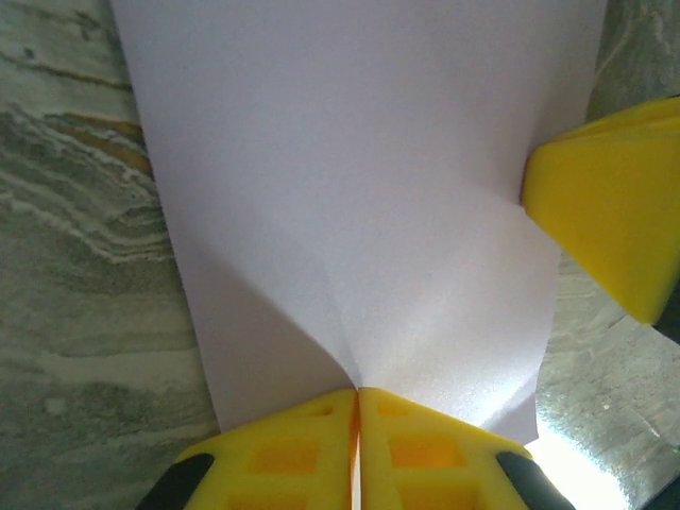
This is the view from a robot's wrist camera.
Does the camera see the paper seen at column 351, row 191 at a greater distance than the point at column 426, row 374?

no

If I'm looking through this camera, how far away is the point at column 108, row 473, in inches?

Estimated at 2.6 inches.

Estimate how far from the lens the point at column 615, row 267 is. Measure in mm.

Estimated at 77 millimeters.

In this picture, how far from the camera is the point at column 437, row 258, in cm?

Depth: 9.0 centimeters.

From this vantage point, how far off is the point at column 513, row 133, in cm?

Maybe 8.9 centimeters.

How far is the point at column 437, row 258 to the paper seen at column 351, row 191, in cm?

~2.8 centimeters

